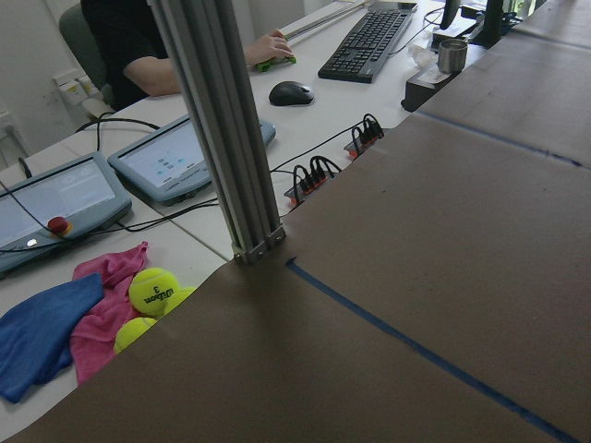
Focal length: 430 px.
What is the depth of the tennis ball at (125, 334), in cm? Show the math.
Actual span ≈ 5.0 cm
Opposite edges: (114, 345), (146, 318)
Span in the image = √((146 - 114)² + (345 - 318)²) = 42 px
Depth = focal length × actual span / span in the image = 430 × 5.0 / 42 = 51.2 cm
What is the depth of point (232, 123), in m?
0.417
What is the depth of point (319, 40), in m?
1.322
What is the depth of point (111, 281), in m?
0.652
